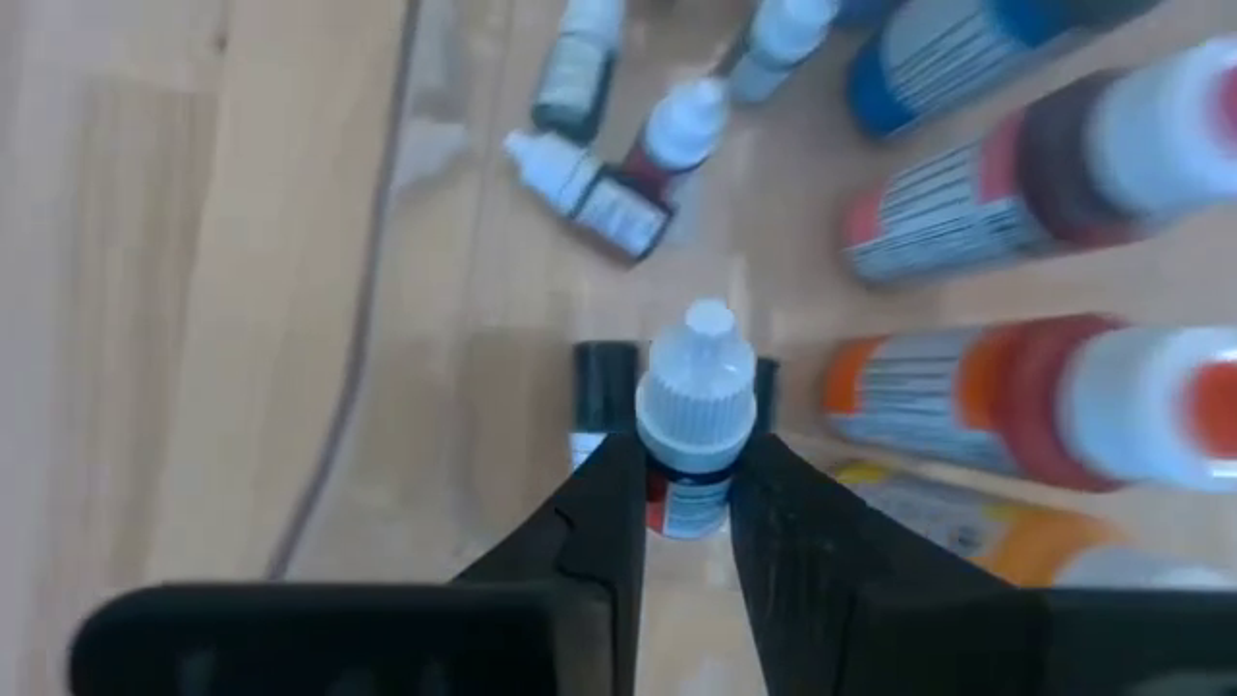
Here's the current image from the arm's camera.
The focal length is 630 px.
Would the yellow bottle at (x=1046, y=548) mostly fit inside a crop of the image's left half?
no
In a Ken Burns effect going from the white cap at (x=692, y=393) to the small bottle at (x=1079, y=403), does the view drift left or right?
right
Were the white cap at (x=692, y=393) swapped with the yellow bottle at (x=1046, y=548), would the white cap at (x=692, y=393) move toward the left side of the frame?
no
